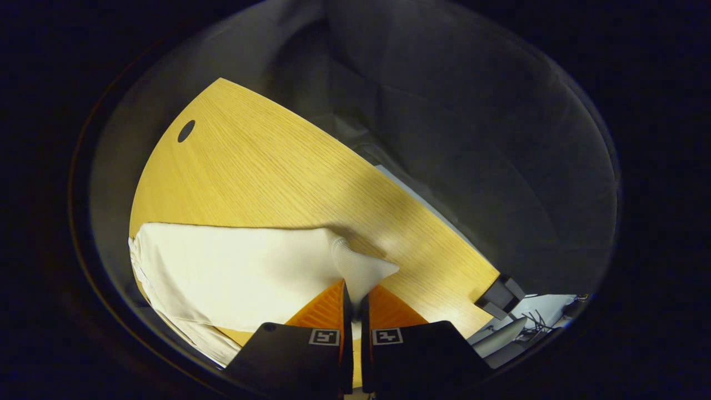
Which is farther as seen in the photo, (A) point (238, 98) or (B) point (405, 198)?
(A) point (238, 98)

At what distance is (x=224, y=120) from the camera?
7.95 inches

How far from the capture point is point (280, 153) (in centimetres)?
18.7

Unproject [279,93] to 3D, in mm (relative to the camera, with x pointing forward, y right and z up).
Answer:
(493, -290, 474)

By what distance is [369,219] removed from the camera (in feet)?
0.564

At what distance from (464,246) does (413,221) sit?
0.068 metres

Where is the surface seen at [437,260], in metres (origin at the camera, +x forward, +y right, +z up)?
(0.162, 0.084, -0.066)

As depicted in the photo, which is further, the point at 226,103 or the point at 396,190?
the point at 226,103

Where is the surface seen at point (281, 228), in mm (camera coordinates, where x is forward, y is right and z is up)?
(174, -79, -28)

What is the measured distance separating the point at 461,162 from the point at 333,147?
491 millimetres

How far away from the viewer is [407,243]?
16.7cm

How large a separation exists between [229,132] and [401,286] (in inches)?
12.93

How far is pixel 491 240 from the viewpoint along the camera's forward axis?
62.5cm

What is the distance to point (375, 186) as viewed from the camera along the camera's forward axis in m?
0.176

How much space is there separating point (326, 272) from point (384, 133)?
0.655 m

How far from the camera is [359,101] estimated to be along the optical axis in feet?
1.891

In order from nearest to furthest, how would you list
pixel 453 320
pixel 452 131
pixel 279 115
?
pixel 453 320 < pixel 279 115 < pixel 452 131

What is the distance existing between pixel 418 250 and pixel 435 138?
486mm

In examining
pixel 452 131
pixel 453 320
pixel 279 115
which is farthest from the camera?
pixel 452 131

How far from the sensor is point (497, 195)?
0.460 metres

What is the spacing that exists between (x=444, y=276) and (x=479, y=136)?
0.437m

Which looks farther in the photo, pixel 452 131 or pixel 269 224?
pixel 452 131

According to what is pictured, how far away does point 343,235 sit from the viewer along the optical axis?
170 millimetres
